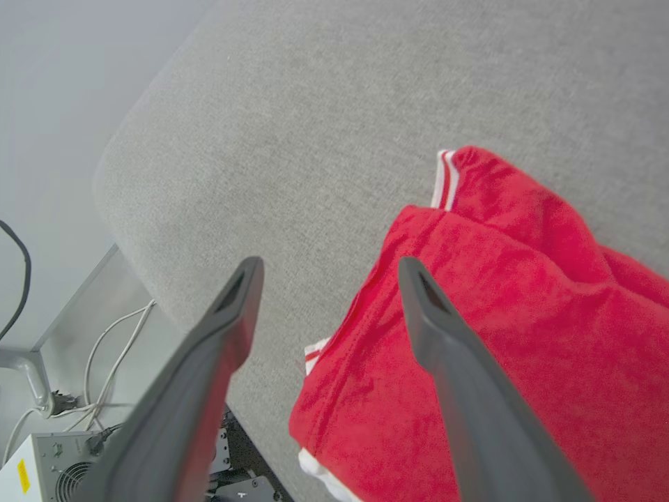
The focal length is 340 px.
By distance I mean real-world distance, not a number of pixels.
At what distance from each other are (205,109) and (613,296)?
1.215 ft

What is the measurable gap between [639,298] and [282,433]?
0.185 metres

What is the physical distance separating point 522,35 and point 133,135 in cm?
42.6

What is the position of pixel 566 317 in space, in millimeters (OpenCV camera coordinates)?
(88, 25, 130)

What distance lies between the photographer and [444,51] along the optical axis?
23.8 centimetres

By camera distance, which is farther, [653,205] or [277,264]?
[277,264]

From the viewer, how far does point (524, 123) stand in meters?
0.191

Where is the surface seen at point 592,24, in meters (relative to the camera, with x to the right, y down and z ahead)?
(0.154, -0.135, 0.198)

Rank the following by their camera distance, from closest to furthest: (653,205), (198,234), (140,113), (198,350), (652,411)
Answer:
(198,350) → (652,411) → (653,205) → (198,234) → (140,113)

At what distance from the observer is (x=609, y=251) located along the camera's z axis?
0.472 feet

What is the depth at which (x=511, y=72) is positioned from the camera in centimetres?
20.8

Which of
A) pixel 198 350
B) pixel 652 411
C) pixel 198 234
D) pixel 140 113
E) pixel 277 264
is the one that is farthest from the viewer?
pixel 140 113

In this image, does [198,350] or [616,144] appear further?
[616,144]

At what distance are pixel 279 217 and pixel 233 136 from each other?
0.370 ft

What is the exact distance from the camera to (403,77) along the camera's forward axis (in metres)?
0.244

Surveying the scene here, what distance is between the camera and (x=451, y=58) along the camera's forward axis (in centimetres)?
23.2

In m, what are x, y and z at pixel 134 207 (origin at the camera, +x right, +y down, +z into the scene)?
(-0.214, -0.047, 0.359)

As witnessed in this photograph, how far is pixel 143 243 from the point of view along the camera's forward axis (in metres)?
0.329

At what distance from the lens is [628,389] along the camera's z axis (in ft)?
0.407

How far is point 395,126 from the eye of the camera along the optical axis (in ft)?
0.758

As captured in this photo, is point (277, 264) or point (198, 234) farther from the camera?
point (198, 234)

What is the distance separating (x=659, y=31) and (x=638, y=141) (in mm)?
77

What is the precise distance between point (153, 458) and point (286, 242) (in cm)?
19.2
